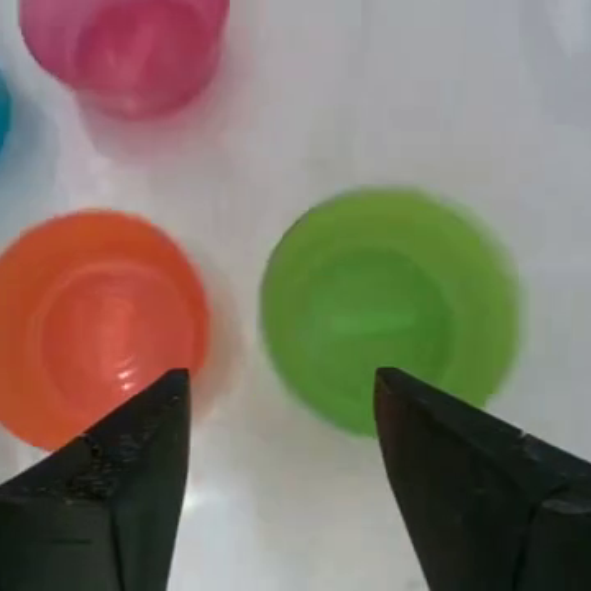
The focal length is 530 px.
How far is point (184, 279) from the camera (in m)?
0.295
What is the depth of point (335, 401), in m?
0.274
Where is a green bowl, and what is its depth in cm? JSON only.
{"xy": [388, 279], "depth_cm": 28.6}
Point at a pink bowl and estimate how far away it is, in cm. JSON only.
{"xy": [128, 50], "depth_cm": 32.0}
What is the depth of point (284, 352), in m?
0.285
